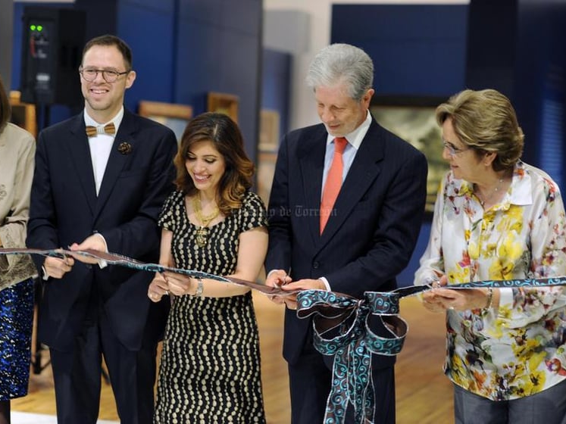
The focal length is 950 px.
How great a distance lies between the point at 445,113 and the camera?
3012mm

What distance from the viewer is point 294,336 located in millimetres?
3324

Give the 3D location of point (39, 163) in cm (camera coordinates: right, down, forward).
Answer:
(-95, -19, 370)

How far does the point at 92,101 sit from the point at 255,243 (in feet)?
2.77

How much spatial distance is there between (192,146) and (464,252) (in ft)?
3.47

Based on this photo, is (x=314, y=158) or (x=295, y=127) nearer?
(x=314, y=158)

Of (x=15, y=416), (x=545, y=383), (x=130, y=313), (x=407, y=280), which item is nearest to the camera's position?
(x=545, y=383)

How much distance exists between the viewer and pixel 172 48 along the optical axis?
34.1 ft

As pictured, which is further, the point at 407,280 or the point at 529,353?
the point at 407,280

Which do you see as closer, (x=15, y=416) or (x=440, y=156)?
(x=15, y=416)

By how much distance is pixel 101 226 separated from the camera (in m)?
3.59

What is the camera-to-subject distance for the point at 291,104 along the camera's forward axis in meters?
14.0

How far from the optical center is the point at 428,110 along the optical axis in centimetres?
1265

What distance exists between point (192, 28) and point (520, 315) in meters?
8.30

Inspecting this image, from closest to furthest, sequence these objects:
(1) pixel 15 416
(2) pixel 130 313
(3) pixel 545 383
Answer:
(3) pixel 545 383 < (2) pixel 130 313 < (1) pixel 15 416

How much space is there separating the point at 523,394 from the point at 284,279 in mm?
854

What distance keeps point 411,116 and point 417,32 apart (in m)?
1.11

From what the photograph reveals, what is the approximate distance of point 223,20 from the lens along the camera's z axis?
11305 millimetres

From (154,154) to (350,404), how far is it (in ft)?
4.04

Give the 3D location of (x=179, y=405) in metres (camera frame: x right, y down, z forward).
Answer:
(-0.38, 0.71, 3.50)

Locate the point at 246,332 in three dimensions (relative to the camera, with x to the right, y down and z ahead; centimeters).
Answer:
(-13, 45, 352)

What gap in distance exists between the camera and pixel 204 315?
3.49m

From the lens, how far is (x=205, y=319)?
350 centimetres
